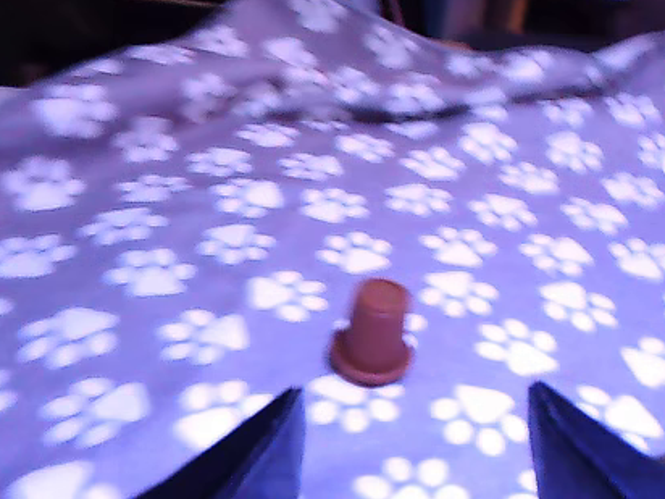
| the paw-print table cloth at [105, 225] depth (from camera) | 33.9 centimetres |
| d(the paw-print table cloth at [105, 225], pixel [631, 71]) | 33.4 centimetres |
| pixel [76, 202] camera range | 35.4 centimetres |
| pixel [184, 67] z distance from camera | 40.3 centimetres |
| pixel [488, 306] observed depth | 30.5 centimetres |
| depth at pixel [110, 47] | 49.6 centimetres |
